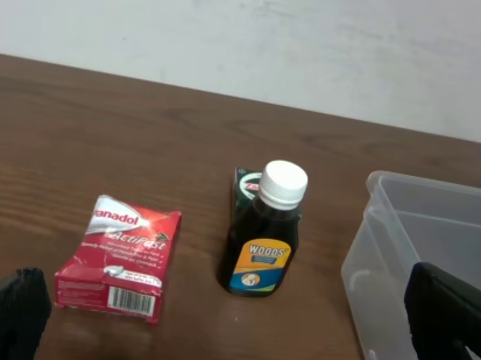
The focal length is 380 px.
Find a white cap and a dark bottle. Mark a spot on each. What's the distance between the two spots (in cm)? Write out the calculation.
White cap: at (283, 181), depth ≈ 24.5 cm
Dark bottle: at (260, 249), depth ≈ 26.6 cm
Offset in the image plane ≈ 5.1 cm
Depth offset = 26.6 - 24.5 = 2.1 cm
Straight-line distance = √(offset in the image plane² + depth offset²) = √(5.1² + 2.1²) = 5.5 cm
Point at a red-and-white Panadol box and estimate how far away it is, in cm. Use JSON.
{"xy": [111, 277], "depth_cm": 24.6}
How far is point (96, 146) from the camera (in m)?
0.426
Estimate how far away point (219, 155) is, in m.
0.463
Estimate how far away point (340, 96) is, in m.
0.607
